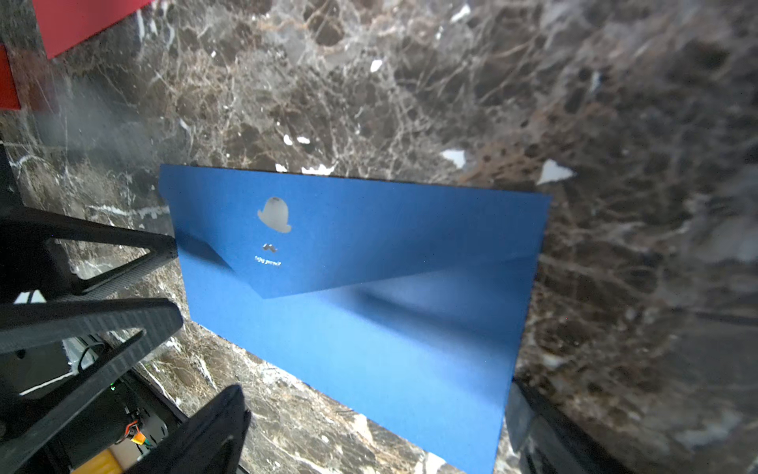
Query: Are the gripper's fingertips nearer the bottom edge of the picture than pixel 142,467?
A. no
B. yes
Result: A. no
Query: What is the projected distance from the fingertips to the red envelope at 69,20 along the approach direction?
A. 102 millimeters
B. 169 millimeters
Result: B. 169 millimeters
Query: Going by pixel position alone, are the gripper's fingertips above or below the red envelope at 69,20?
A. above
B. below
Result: B. below
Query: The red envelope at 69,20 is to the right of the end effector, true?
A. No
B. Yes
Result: A. No
